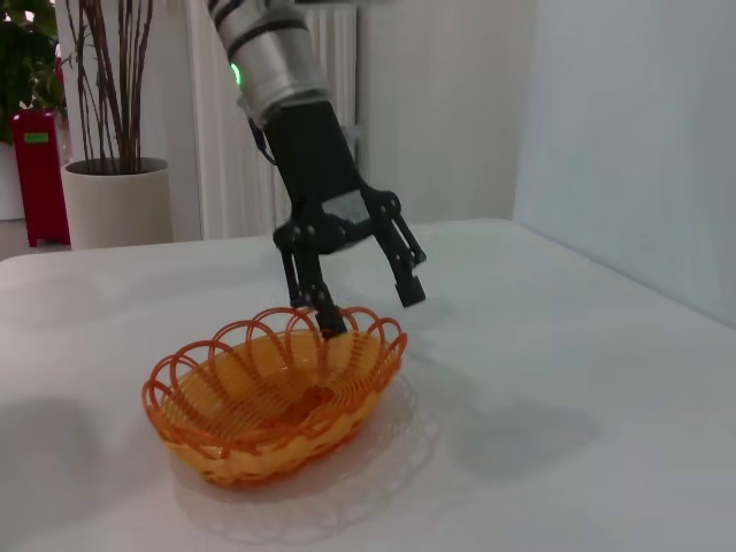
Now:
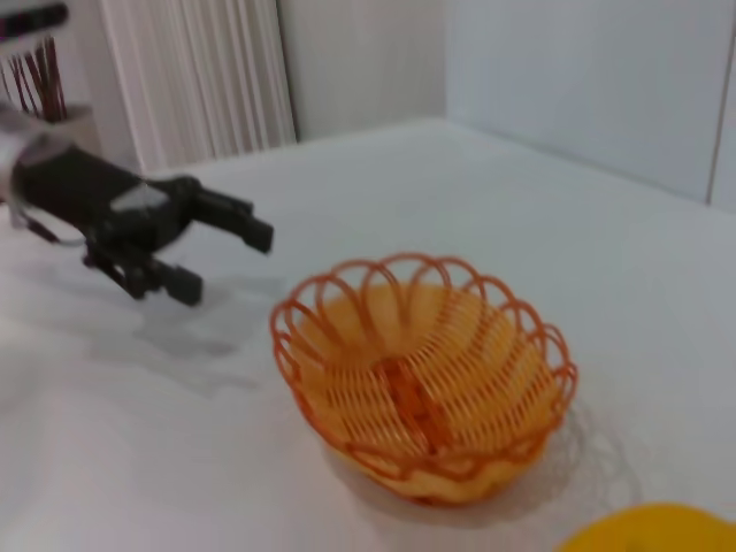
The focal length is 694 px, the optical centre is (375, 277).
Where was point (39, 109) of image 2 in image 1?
[117, 160]
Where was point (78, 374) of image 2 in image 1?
[135, 430]
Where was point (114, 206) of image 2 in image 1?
moved
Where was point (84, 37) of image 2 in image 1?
[171, 100]
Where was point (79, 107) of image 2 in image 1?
[155, 162]
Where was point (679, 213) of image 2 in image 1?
out of view
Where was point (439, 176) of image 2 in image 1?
[502, 278]
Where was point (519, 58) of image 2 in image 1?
[593, 174]
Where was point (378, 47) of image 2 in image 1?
[448, 143]
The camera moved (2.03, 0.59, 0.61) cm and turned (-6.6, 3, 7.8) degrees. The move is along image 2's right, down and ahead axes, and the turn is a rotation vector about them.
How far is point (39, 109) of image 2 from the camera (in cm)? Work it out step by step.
Same point in image 1: (117, 160)
Lens distortion: small
Corrected for the turn = (117, 160) rotated by (6.6, -3, -7.8) degrees = (48, 113)
Parallax in x = 48 - 39 = 9 px, too small to triangulate
Estimated depth ≈ 212.8 cm
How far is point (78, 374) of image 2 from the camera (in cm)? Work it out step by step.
Same point in image 1: (135, 430)
Lens distortion: small
Corrected for the turn = (135, 430) rotated by (6.6, -3, -7.8) degrees = (117, 383)
Parallax in x = 117 - 78 = 39 px
Pixels from centre = 117 - 375 = -258 px
Depth = (focal length × move right - pixels from centre × move ahead) / parallax = (694 × 2.03 - (-258) × 0.61) / 39 = (1408.82 - (-157.38)) / 39 = 1566.2 / 39 = 40.2 cm
